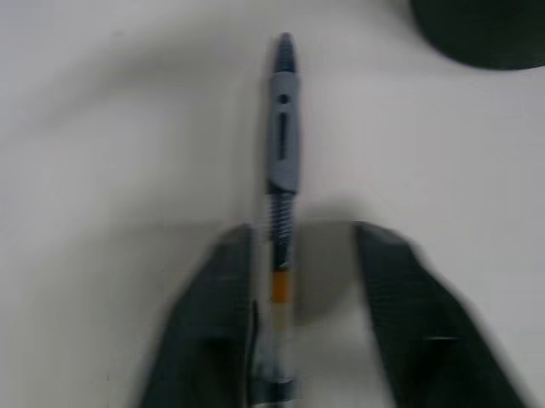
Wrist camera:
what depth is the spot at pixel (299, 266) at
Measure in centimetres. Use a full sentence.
The spot at pixel (299, 266) appears at a camera distance of 10.4 cm.

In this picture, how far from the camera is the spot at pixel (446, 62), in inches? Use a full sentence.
Relative to the camera, the spot at pixel (446, 62) sits at a depth of 4.2 in.

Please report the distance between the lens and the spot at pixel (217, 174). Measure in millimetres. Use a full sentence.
From where the picture was taken, the spot at pixel (217, 174) is about 115 mm away.

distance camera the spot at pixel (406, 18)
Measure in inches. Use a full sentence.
The camera is separated from the spot at pixel (406, 18) by 4.3 in.

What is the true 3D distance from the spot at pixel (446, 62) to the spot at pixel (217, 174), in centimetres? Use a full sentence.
A straight line from the spot at pixel (446, 62) to the spot at pixel (217, 174) would be 8.2 cm long.

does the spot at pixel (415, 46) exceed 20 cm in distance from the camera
no

